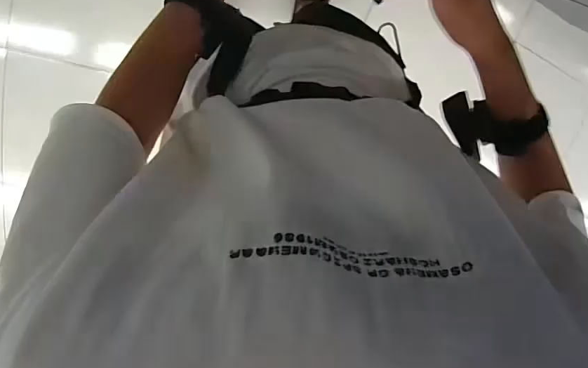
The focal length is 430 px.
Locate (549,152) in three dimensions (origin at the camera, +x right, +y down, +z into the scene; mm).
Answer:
(253, -29, 371)

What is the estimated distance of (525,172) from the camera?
1.218 ft

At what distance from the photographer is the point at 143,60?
1.268 ft

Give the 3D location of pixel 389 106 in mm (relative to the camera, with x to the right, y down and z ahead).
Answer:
(87, -69, 378)

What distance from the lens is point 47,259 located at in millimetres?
219

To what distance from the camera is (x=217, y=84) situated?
436 mm

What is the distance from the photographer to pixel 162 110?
0.401 meters

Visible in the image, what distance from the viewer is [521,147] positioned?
362mm

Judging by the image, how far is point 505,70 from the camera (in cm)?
33.2

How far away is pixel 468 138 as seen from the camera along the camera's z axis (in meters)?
0.408

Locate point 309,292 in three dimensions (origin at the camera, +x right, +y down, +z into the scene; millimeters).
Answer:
(8, 53, 208)

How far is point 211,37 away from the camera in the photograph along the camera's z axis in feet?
1.577
